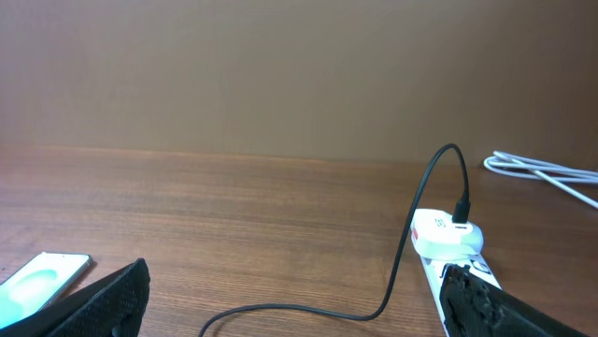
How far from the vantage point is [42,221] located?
43.1cm

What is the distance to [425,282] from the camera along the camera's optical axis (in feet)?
1.102

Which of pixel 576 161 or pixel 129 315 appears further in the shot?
pixel 576 161

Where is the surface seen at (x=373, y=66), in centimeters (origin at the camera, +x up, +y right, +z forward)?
(18.4, 14.1, 55.3)

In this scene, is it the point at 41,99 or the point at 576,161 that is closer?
the point at 576,161

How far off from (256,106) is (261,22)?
15.2 cm

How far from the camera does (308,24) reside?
0.532 meters

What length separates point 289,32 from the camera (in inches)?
21.29

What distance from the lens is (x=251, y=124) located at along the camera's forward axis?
62.4cm

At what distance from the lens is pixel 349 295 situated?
0.319 metres

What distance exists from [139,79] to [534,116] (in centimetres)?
76.9

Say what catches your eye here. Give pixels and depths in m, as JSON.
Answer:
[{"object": "phone", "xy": [38, 279], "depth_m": 0.326}, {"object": "charger", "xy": [447, 238], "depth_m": 0.321}]

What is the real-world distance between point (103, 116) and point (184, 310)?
0.531m

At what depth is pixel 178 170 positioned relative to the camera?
1.910ft

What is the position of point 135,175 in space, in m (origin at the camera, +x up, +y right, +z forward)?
(-0.014, -0.298, 0.561)

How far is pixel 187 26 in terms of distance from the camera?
55.4 centimetres

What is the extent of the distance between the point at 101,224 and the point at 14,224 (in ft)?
0.401

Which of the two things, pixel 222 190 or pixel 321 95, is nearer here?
pixel 222 190
